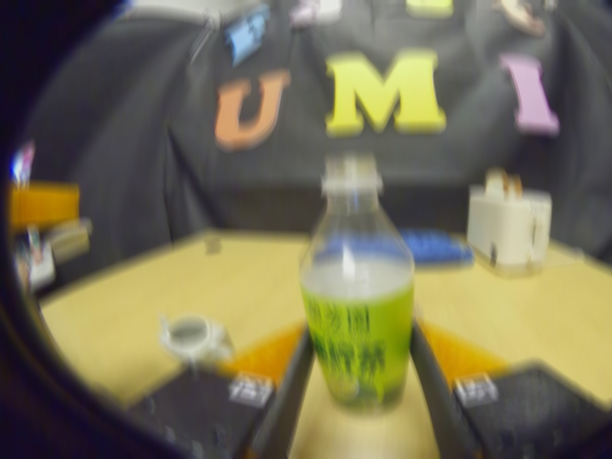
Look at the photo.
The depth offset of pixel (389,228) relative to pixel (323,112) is -54.5 centimetres.
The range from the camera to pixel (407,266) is 10.5 centimetres.
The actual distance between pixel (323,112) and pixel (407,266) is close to 69.4 centimetres.
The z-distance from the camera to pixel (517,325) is 19.1 centimetres.
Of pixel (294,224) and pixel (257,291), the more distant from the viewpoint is pixel (294,224).
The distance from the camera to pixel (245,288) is 41.3 centimetres.
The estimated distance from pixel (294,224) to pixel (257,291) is 38.2 centimetres.
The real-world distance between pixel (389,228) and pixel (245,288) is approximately 35.8 centimetres.
